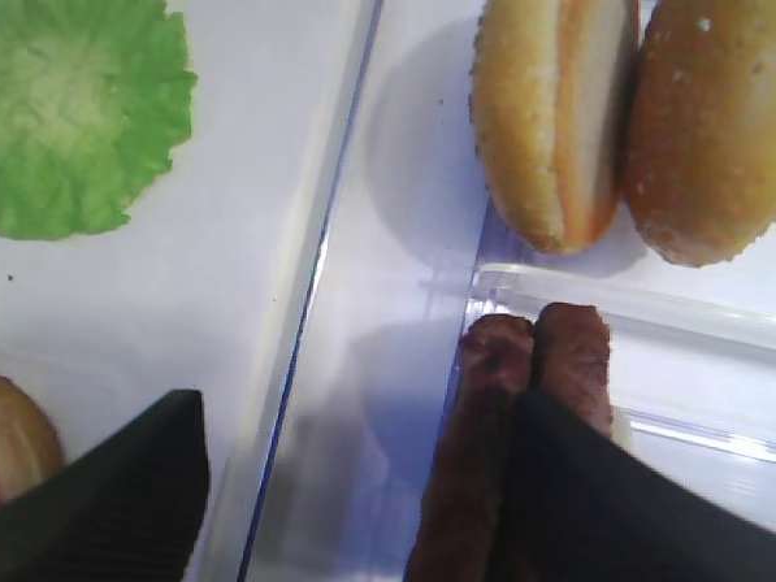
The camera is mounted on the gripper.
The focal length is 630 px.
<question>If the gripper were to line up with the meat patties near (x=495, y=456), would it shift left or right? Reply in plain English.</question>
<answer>Easy: right.</answer>
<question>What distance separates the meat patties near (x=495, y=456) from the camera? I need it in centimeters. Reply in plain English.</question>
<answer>The camera is 12.3 cm from the meat patties near (x=495, y=456).</answer>
